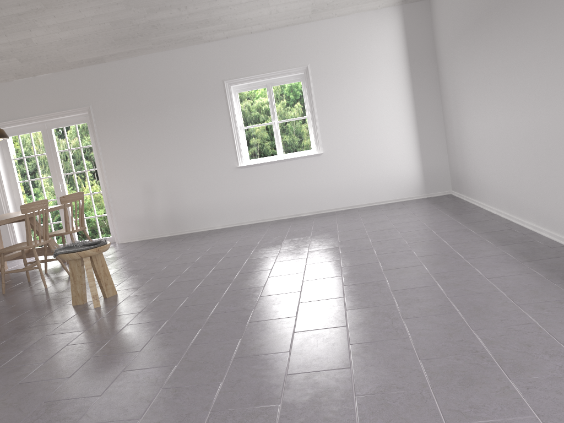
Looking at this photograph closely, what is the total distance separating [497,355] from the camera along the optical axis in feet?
6.93

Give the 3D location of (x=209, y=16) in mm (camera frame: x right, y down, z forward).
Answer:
(-966, -2584, 6463)

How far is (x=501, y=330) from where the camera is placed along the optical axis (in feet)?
7.69

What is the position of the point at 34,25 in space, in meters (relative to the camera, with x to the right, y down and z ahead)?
(-3.23, -2.43, 6.38)

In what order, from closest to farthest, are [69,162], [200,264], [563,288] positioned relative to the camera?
1. [563,288]
2. [200,264]
3. [69,162]

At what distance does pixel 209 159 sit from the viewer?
7108mm

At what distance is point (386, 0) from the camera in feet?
21.2

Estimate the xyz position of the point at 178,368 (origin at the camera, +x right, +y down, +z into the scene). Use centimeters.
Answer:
(-54, 81, 253)

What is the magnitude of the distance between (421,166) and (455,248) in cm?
307

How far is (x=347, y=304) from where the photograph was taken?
121 inches

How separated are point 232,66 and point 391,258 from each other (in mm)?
4091

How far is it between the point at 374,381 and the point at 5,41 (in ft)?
22.3

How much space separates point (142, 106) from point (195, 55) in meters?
1.06

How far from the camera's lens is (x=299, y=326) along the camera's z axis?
283 centimetres

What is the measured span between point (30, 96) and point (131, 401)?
6.36m

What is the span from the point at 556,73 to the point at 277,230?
3.68m

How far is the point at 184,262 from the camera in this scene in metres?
5.18

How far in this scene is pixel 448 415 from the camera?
5.73ft

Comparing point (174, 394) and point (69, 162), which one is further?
point (69, 162)

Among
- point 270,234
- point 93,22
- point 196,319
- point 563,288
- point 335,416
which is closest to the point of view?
point 335,416

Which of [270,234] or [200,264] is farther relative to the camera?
[270,234]

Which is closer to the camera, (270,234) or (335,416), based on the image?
(335,416)

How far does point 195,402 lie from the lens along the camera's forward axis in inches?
84.3
